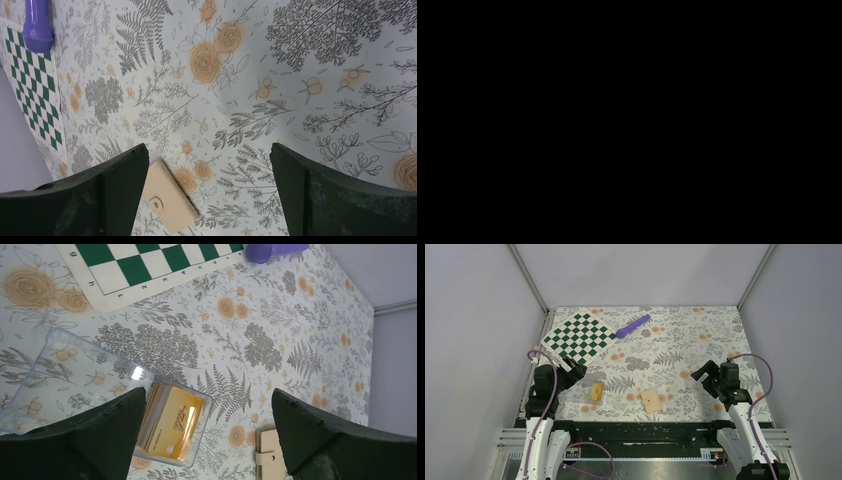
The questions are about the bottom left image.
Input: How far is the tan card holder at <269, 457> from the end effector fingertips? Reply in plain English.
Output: 327mm from the fingertips.
